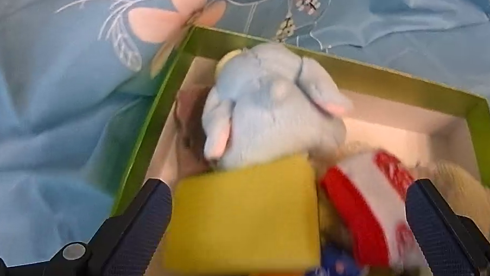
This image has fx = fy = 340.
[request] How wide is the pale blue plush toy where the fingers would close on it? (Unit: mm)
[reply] 89 millimeters
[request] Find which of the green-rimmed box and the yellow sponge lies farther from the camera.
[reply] the green-rimmed box
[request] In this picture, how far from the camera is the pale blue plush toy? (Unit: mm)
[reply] 192 millimeters
